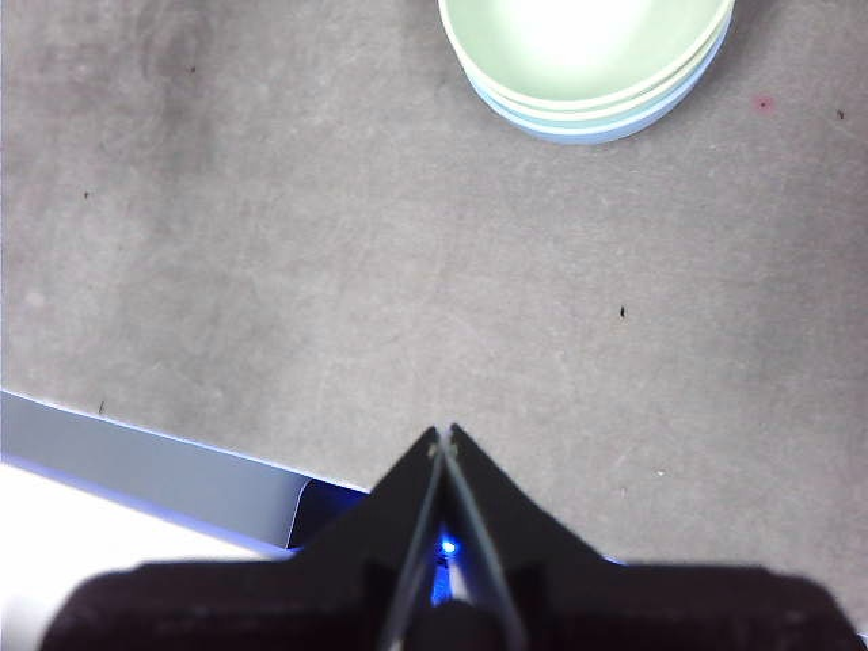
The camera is 34 centimeters above the table.
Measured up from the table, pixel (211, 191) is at 0 centimeters.
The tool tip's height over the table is 21 centimeters.
